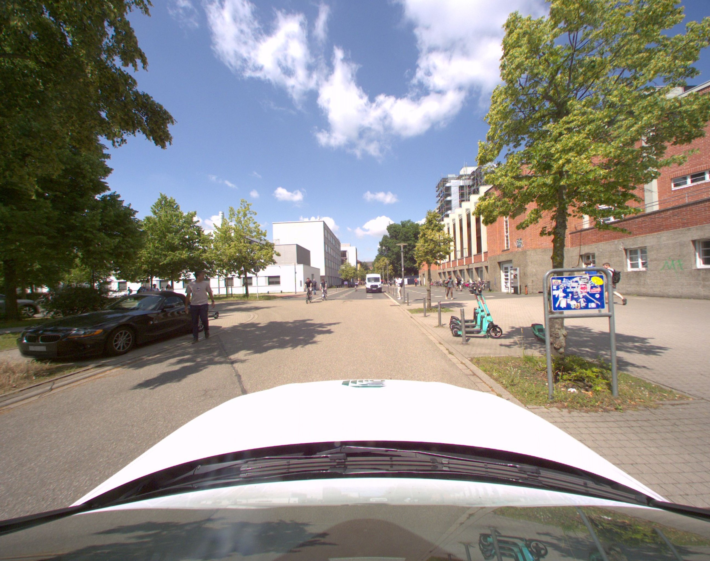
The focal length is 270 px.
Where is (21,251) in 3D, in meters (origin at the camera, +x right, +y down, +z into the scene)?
(-13.70, -1.09, 10.76)

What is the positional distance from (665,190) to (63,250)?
96.8 ft

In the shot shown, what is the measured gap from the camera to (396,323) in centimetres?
918

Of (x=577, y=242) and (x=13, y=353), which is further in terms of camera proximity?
(x=577, y=242)

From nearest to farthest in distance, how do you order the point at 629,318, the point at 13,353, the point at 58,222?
1. the point at 13,353
2. the point at 629,318
3. the point at 58,222

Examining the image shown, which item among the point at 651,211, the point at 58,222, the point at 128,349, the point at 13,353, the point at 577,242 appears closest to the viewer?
the point at 13,353

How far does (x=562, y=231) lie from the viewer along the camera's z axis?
3.97m

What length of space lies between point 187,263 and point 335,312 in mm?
19504

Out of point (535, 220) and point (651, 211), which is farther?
point (651, 211)

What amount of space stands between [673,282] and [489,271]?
1222 cm

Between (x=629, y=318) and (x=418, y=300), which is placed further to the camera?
(x=418, y=300)

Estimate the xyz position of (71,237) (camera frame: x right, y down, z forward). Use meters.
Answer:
(-12.26, -1.73, 11.31)

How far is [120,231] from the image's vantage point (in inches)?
510

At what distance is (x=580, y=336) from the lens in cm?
612

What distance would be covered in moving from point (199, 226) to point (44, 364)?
24.6 metres

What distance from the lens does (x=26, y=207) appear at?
10961mm

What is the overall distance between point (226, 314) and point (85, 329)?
318 inches

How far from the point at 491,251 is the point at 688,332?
18.6m

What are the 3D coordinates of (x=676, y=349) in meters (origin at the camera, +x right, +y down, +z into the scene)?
(5.77, 1.26, 4.84)

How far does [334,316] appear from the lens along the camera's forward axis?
1127cm

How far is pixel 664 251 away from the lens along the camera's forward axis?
1233cm

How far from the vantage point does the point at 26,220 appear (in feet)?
32.9

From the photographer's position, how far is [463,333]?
20.4 feet
